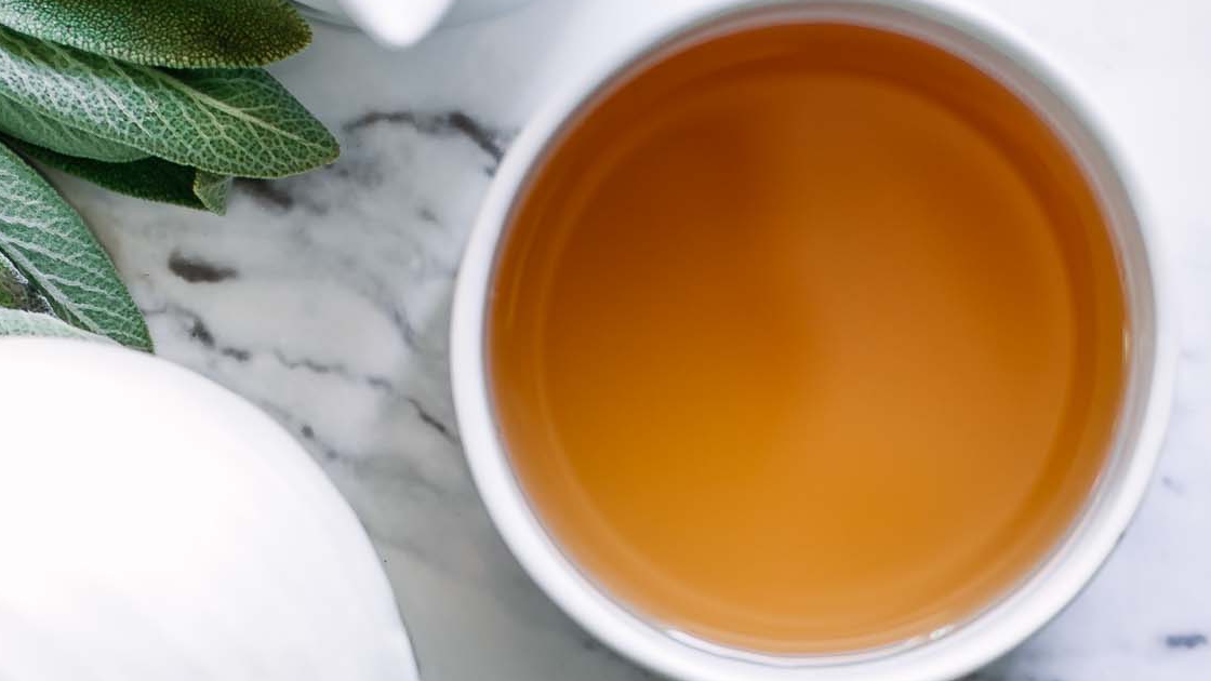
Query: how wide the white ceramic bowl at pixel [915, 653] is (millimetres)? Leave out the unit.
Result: 84
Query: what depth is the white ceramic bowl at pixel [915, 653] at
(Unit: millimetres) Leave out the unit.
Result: 368
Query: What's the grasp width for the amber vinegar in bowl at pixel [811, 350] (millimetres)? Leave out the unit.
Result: 84
